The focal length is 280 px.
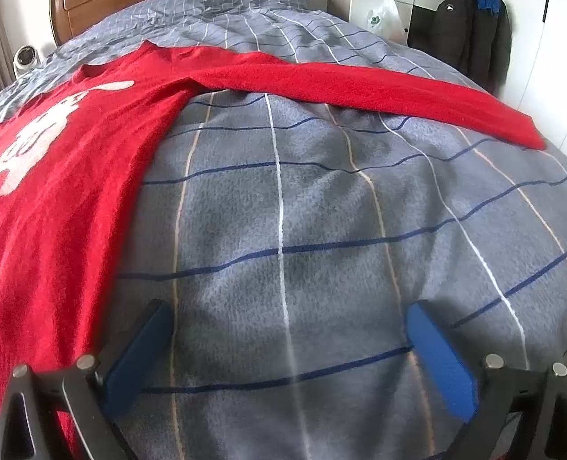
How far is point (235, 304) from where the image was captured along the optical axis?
0.106 meters

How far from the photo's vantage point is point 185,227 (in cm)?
12.6

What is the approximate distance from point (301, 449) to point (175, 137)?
19.1 centimetres

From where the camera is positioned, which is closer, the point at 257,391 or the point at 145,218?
the point at 257,391

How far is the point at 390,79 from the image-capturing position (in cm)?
22.7

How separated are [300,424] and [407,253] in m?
0.088

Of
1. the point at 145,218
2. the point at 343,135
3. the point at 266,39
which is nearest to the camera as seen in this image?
the point at 145,218

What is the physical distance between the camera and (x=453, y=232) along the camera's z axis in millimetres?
123

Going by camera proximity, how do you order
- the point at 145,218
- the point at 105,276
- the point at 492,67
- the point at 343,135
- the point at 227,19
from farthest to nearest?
1. the point at 492,67
2. the point at 227,19
3. the point at 343,135
4. the point at 145,218
5. the point at 105,276

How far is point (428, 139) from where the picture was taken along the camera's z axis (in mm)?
185

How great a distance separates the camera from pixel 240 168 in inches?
5.93

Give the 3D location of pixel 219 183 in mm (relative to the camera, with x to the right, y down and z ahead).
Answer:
(-34, -25, 143)

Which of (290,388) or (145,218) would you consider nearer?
(290,388)

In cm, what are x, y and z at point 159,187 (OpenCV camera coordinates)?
(-6.9, -2.3, 14.1)

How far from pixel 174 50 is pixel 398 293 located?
1.432 ft

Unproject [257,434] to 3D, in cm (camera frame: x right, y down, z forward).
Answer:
(-1.0, 7.8, 8.4)

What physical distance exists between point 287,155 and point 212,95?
11.6 cm

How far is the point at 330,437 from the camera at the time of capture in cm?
8.0

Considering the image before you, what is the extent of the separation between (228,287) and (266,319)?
2.0cm

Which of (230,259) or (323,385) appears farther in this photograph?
(230,259)

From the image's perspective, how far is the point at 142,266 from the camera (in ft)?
0.376

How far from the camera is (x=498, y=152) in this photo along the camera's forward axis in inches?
6.23

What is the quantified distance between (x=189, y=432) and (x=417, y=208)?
14.8 centimetres
